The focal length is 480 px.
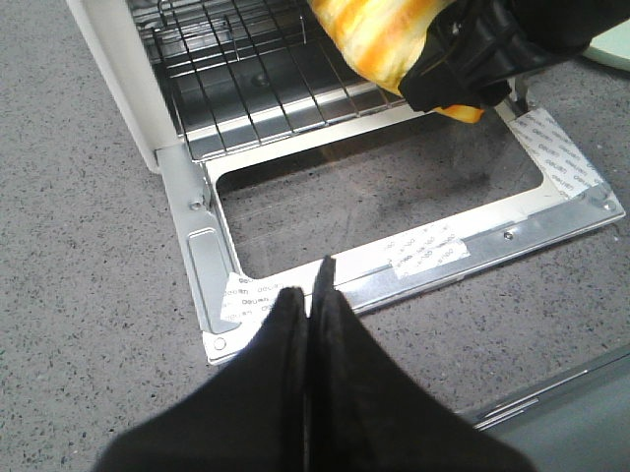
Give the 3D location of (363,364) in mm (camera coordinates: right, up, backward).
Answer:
(8, -25, -82)

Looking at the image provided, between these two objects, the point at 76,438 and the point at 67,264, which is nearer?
the point at 76,438

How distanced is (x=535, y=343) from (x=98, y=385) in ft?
0.895

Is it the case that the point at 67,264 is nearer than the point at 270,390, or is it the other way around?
the point at 270,390

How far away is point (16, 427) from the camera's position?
0.286 m

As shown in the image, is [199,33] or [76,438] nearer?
[76,438]

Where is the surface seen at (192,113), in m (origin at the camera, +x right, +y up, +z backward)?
(-0.093, 0.076, -0.364)

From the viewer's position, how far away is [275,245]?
35.1 cm

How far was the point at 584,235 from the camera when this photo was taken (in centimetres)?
35.0

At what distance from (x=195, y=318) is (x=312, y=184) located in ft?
0.440

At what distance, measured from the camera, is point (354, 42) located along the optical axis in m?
0.307

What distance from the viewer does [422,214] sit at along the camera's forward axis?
362 millimetres

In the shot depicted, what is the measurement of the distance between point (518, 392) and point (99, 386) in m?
0.254

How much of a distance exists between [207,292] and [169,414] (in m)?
0.233

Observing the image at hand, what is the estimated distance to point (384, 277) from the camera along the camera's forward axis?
0.975 feet

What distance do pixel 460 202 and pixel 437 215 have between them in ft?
0.073

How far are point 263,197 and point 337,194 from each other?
0.057 metres

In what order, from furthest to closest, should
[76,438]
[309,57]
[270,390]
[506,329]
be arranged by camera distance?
[309,57]
[506,329]
[76,438]
[270,390]

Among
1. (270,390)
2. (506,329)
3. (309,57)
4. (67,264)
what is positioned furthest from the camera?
(309,57)

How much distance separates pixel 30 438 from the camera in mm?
283

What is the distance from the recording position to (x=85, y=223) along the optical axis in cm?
36.4

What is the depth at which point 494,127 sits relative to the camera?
0.397 metres

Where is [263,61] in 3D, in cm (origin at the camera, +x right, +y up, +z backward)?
(-4.3, 12.6, -39.8)
